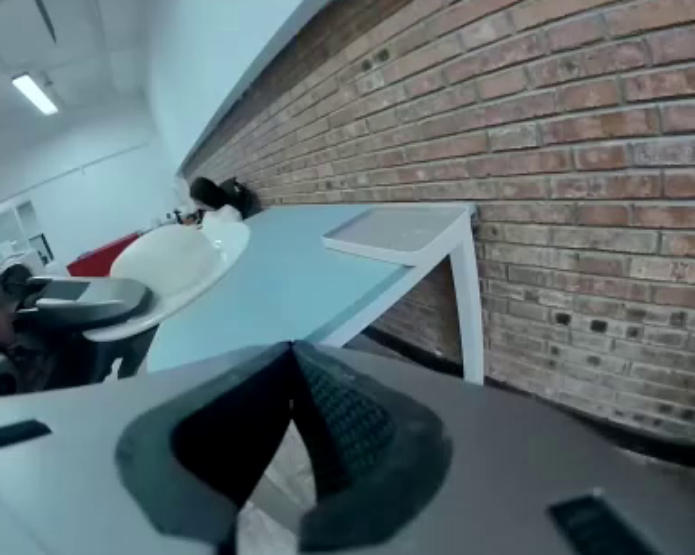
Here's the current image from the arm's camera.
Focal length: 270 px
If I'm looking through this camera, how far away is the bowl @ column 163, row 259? About 16.9 cm from the camera.
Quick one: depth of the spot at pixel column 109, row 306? The spot at pixel column 109, row 306 sits about 13.6 cm away.
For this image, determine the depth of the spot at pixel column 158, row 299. 15.8 cm from the camera.
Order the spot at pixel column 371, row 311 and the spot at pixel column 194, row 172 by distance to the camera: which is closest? The spot at pixel column 371, row 311 is nearer.
